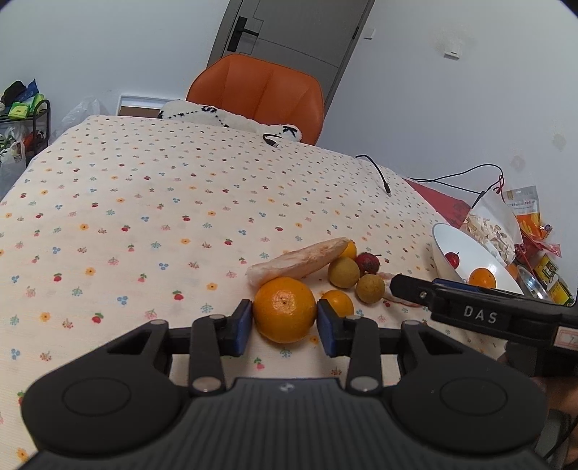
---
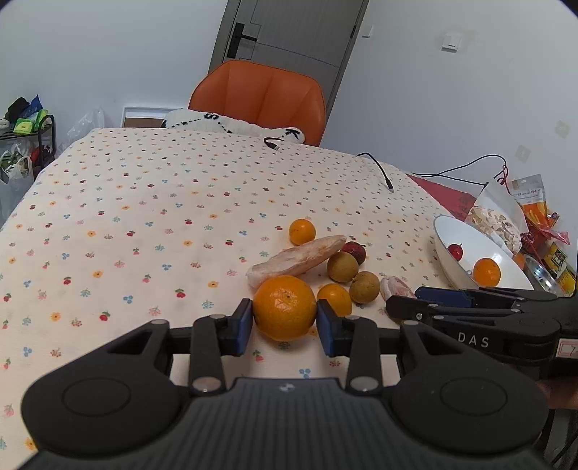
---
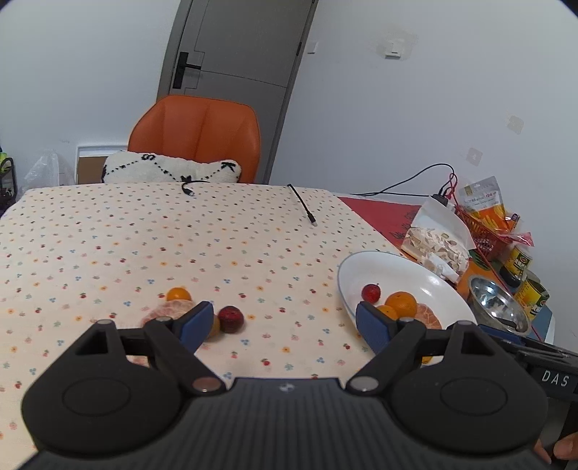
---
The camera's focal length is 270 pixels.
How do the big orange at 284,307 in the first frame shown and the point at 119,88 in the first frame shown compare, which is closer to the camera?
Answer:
the big orange at 284,307 in the first frame shown
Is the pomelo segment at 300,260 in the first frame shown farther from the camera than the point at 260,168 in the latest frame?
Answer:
nope
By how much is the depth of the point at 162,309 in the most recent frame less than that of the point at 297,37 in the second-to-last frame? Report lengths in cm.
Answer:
112.5 centimeters
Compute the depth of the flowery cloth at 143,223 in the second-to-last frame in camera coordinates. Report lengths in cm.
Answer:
21.7 centimeters
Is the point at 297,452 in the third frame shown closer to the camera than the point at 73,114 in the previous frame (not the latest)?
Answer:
yep
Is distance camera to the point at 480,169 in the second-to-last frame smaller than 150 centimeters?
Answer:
yep
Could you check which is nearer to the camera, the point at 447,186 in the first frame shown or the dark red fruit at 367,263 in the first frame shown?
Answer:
the dark red fruit at 367,263 in the first frame shown
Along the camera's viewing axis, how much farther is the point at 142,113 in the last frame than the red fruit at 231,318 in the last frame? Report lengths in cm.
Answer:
108.0 centimeters
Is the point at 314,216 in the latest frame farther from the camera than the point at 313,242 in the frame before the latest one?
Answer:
yep
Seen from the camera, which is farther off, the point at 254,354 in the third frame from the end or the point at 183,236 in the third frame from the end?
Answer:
the point at 183,236 in the third frame from the end
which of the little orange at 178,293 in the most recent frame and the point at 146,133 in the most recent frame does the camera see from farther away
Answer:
the point at 146,133 in the most recent frame
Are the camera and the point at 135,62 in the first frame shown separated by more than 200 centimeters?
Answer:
nope
